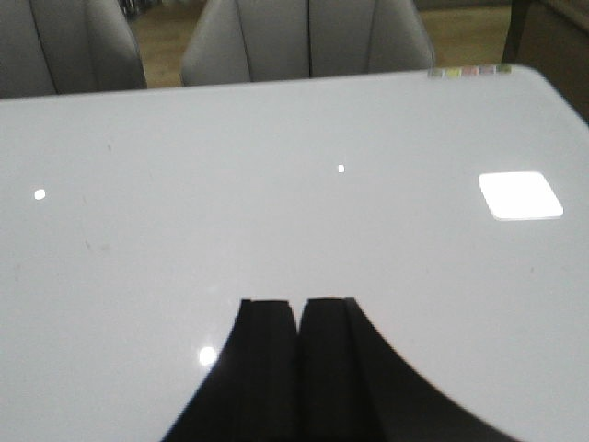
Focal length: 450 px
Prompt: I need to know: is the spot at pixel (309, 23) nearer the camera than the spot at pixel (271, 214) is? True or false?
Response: False.

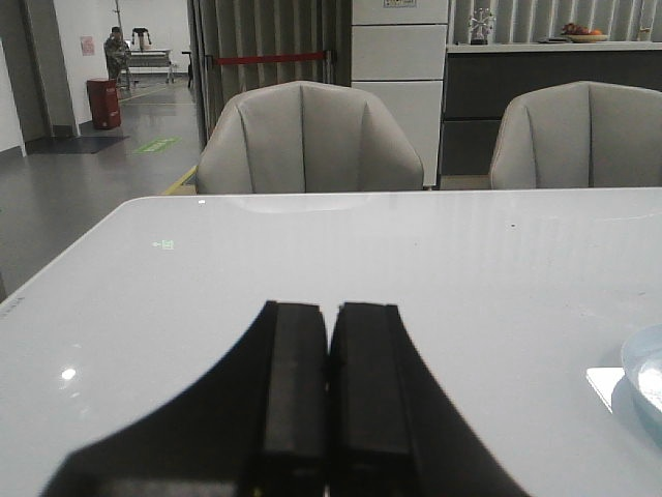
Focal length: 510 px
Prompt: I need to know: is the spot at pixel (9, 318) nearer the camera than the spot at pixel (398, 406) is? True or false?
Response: False.

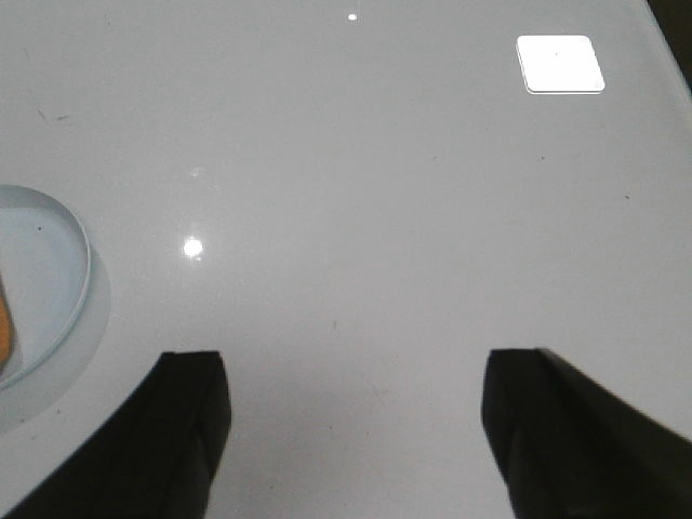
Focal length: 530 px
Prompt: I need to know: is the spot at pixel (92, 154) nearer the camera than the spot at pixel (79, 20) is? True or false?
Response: True.

